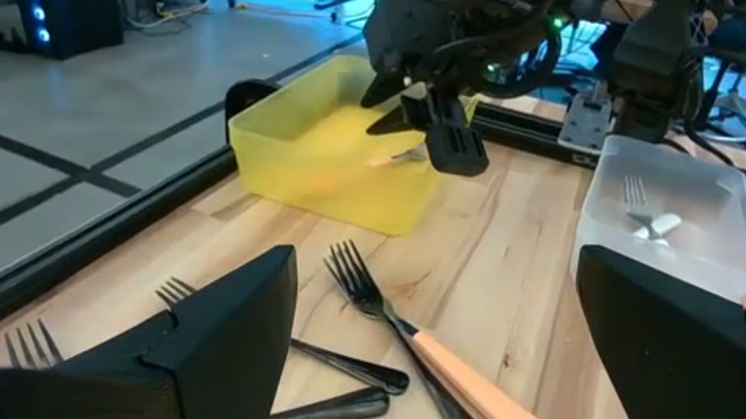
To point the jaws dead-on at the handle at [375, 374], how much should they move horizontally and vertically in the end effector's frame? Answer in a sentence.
It's 0.8in to the left and 6.5in down.
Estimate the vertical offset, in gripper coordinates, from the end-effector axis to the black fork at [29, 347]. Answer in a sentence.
Move 5.7in down.
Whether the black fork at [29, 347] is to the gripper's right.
no
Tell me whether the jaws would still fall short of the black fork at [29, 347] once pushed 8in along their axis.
no
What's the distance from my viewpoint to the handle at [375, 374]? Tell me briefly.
About 12.4in from the camera.
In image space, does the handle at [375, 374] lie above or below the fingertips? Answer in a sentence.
The handle at [375, 374] appears below the fingertips in the camera image.
